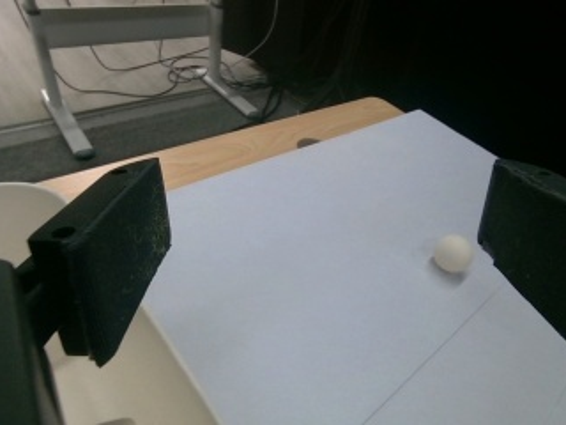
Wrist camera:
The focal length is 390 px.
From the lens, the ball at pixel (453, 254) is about 38.9 centimeters away.
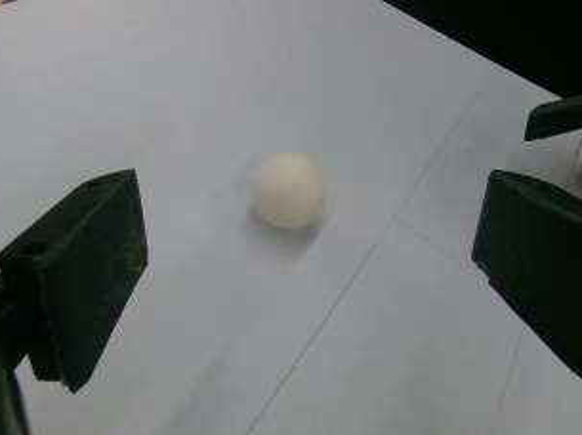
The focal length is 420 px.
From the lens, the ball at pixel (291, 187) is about 20.1 centimeters away.
